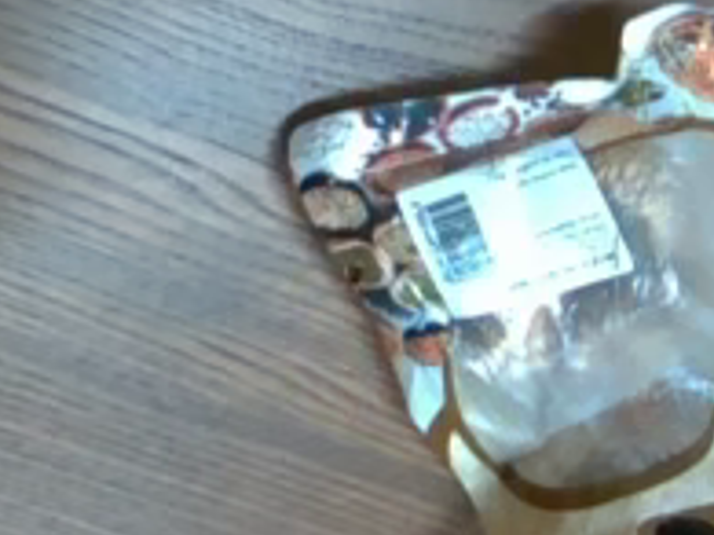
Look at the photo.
[request] Is the surface at (280,247) less than 20 centimeters from the camera? (yes/no)
[reply] No
[request] Is the surface at (386,240) less than 10 centimeters from the camera? (yes/no)
[reply] No
[request] Is the surface at (562,207) less than 16 centimeters from the camera? (yes/no)
[reply] No
[request] Is the surface at (31,236) less than 80 centimeters from the camera? (yes/no)
[reply] Yes
[request] Is the surface at (481,426) less than 53 centimeters from the camera? (yes/no)
[reply] Yes
[request] Is the surface at (675,448) less than 71 centimeters from the camera? (yes/no)
[reply] Yes
[request] Based on this photo, what's the distance between the surface at (675,448) and the surface at (31,236)? Give it in centimeters. Number only.
[reply] 19.0
